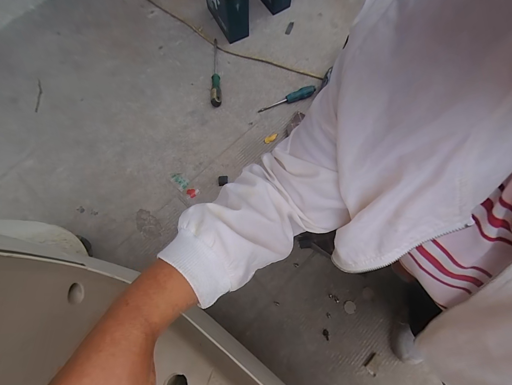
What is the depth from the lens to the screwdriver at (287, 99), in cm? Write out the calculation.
Edges: (259, 110), (315, 91)
True size across the line of sight ≈ 18.9 cm
Size in the image = √((315 − 259)² + (110 − 91)²) = 59 px
Focal length ≈ 230 px
Depth = focal length × true size / size in the image = 230 × 18.9 / 59 = 73.7 cm
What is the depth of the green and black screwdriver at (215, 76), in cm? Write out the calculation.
Edges: (216, 38), (216, 107)
True size across the line of sight ≈ 22.1 cm
Size in the image = 107 − 38 = 69 px
Depth = focal length × true size / size in the image = 230 × 22.1 / 69 = 73.7 cm
